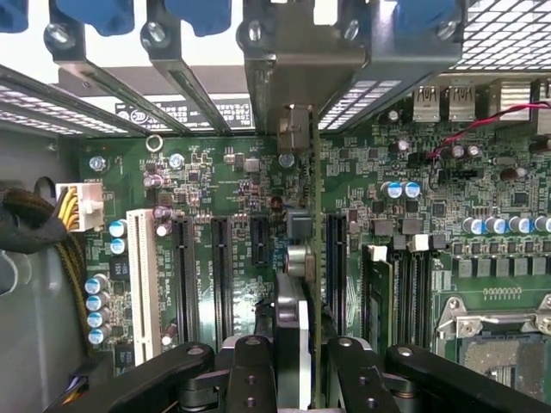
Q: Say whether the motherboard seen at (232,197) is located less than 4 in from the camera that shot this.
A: No
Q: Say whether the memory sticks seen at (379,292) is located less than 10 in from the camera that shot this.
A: Yes
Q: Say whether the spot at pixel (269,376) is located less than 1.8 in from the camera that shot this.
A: No
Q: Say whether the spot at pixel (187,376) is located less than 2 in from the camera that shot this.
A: No
